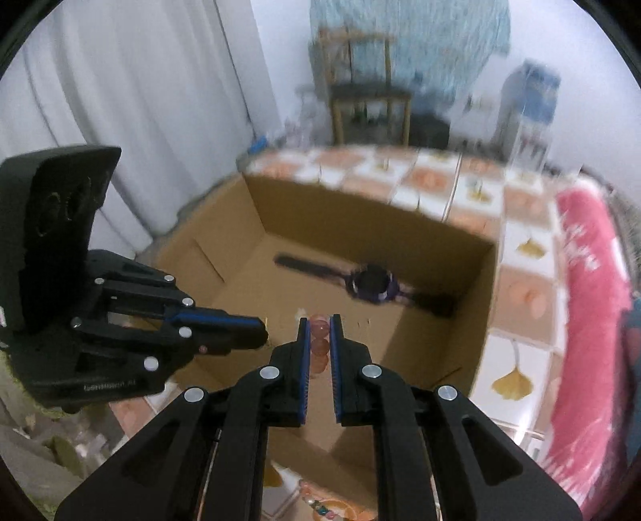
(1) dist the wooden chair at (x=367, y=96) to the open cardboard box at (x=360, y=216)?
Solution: The distance is about 0.990 m.
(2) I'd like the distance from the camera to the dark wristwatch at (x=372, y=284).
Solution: Estimated at 0.281 m.
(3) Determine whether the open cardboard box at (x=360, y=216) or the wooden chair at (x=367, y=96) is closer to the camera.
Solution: Looks like the open cardboard box.
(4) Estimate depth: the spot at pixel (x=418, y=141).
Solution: The spot at pixel (x=418, y=141) sits about 1.144 m away.
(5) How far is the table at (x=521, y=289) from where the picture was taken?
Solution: The table at (x=521, y=289) sits about 0.235 m away.
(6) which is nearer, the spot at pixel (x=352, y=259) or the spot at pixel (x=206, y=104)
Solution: The spot at pixel (x=352, y=259).
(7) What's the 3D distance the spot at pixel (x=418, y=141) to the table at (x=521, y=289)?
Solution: Just about 1.186 m.
